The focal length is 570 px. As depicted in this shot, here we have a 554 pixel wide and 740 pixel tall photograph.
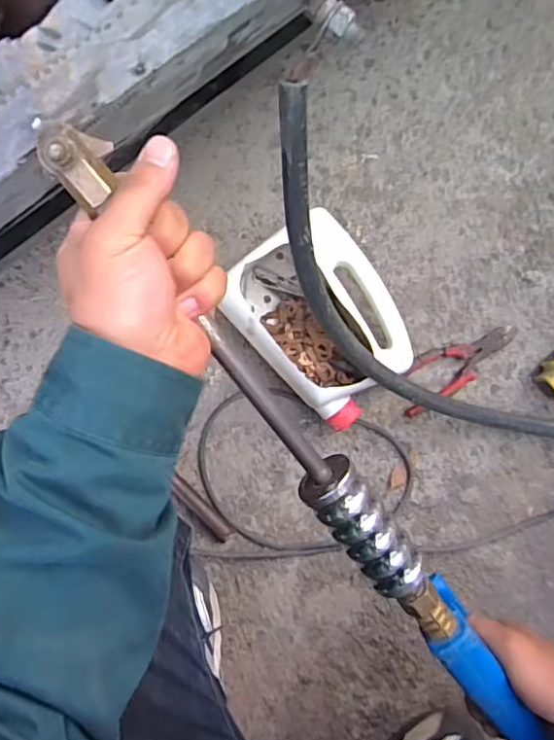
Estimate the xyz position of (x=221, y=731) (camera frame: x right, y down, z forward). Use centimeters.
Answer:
(-4.3, 27.9, 44.7)

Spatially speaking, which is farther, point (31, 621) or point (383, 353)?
point (383, 353)

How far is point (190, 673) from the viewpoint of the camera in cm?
42.6

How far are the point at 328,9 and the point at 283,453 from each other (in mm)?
495

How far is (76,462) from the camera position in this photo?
0.901 ft

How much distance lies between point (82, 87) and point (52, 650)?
28.8 cm

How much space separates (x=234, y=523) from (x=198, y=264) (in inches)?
18.77

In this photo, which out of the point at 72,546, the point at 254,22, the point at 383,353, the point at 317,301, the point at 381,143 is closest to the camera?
the point at 72,546

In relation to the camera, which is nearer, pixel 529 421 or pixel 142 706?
pixel 142 706

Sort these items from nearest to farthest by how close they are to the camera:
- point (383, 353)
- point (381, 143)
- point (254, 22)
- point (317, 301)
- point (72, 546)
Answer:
point (72, 546) → point (254, 22) → point (317, 301) → point (383, 353) → point (381, 143)

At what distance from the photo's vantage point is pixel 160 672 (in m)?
0.403

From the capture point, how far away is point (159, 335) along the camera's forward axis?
29.1 cm

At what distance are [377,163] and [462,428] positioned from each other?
372 mm

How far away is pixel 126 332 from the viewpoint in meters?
0.278

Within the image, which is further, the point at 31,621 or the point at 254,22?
the point at 254,22

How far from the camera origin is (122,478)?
0.288 m

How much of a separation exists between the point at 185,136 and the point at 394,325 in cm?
38.5

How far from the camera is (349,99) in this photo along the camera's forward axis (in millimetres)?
782

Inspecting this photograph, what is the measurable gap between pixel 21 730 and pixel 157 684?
0.474ft

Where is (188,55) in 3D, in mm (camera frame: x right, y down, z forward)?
(-54, -189, 339)

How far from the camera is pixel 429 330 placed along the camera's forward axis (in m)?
0.759

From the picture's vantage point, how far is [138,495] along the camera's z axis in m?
0.298

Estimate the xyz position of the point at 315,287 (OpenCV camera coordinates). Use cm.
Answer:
(3.7, -7.9, 54.5)
